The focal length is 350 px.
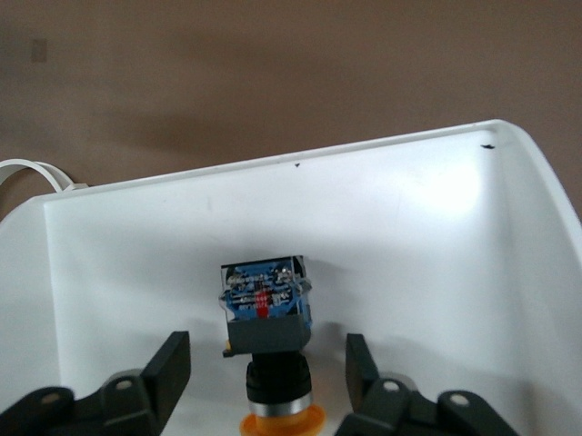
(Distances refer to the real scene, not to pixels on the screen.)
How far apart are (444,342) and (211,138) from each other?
0.33m

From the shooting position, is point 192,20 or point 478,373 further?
point 192,20

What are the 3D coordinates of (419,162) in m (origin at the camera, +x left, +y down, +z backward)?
(-0.060, -0.027, -0.167)

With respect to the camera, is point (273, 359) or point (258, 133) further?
point (258, 133)

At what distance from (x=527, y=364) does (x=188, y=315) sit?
0.17 m

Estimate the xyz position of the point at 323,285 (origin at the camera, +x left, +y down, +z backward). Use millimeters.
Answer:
(-15, 33, -177)

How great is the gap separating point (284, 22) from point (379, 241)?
322mm

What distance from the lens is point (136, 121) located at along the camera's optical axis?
42.6 centimetres

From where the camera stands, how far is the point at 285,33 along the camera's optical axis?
15.34 inches

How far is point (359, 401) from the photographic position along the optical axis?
0.389 ft

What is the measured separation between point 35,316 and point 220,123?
0.900 feet

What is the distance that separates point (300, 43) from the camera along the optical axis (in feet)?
1.27

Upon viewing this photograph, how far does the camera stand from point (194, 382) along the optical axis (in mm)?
192

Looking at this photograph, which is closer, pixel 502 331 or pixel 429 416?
pixel 429 416

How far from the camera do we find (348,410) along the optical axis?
0.17 m

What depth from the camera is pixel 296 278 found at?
0.519ft

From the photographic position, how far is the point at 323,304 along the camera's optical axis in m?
0.18

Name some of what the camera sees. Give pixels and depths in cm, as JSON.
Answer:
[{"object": "drawer floor", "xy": [436, 235], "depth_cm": 16.6}]
